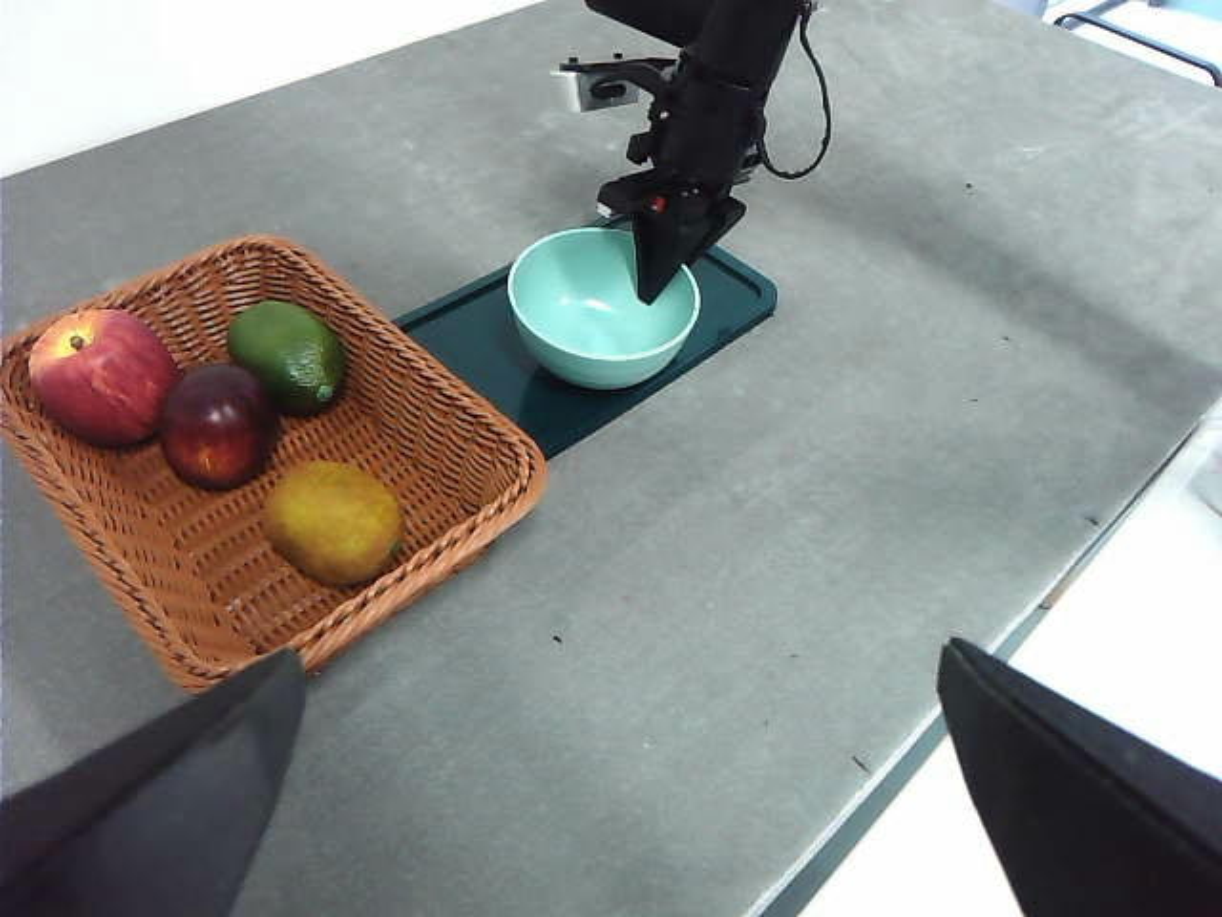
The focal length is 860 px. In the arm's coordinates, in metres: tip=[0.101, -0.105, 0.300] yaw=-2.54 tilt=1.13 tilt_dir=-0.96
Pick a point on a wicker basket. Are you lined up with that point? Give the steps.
Wicker basket: pixel (449, 430)
Where the gripper would land if it went straight down: below the image
Offset right in the image ≈ -0.102 m
Offset up in the image ≈ 0.281 m
Image right, in the arm's axes = (cos(yaw), sin(yaw)) = (cos(-2.54), sin(-2.54)) = (-0.824, -0.566)
Image up, in the arm's axes = (-sin(yaw), cos(yaw)) = (0.566, -0.824)
Move = offset right · image right + offset up · image up = -0.102 · (-0.824, -0.566) + 0.281 · (0.566, -0.824) = (0.243, -0.174) m
Target = tip + move = (0.101, -0.105) + (0.243, -0.174) = (0.344, -0.279) m
Distance to move = √(0.243² + (-0.174)²) = 0.299 m
Lined up (within 0.02 m)? 0.299 ≥ 0.02, so no
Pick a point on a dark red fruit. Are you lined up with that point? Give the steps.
Dark red fruit: pixel (216, 423)
Where the gripper would land if it went straight down: below the image
Offset right in the image ≈ -0.219 m
Offset up in the image ≈ 0.268 m
Image right, in the arm's axes = (cos(yaw), sin(yaw)) = (cos(-2.54), sin(-2.54)) = (-0.824, -0.566)
Image up, in the arm's axes = (-sin(yaw), cos(yaw)) = (0.566, -0.824)
Move = offset right · image right + offset up · image up = -0.219 · (-0.824, -0.566) + 0.268 · (0.566, -0.824) = (0.332, -0.097) m
Target = tip + move = (0.101, -0.105) + (0.332, -0.097) = (0.433, -0.202) m
Distance to move = √(0.332² + (-0.097)²) = 0.346 m
Lined up (within 0.02 m)? 0.346 ≥ 0.02, so no
